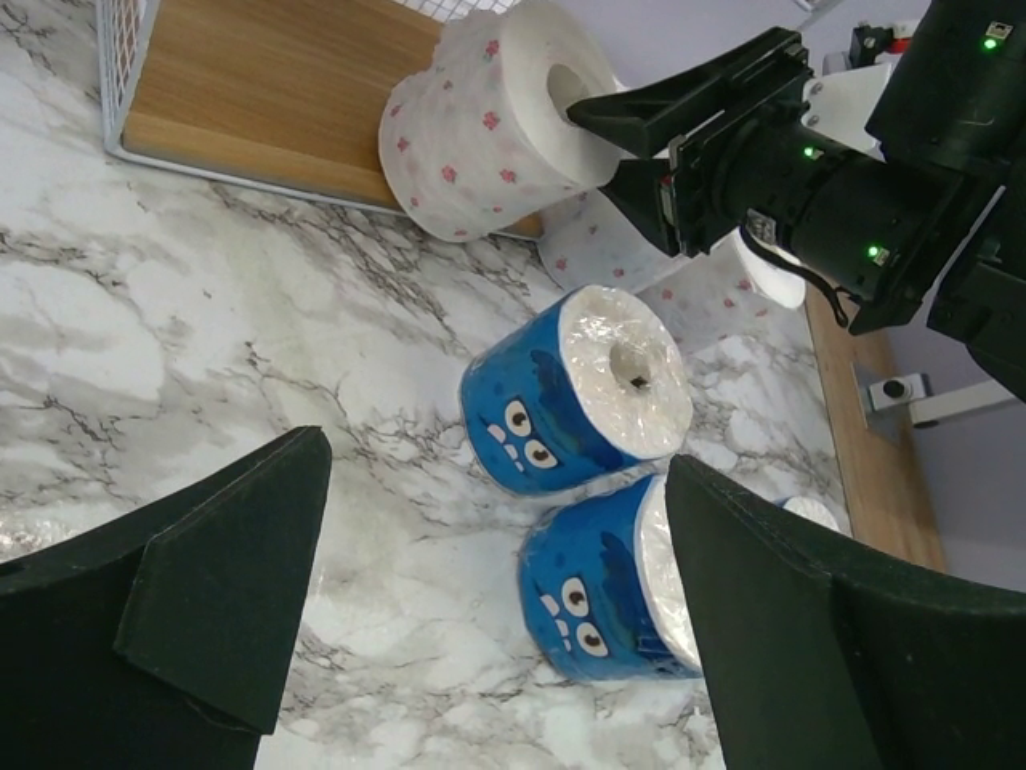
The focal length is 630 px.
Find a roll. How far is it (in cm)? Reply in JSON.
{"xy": [478, 145], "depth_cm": 36.0}
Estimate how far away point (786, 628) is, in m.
0.082
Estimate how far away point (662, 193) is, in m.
0.346
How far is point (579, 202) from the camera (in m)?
0.478
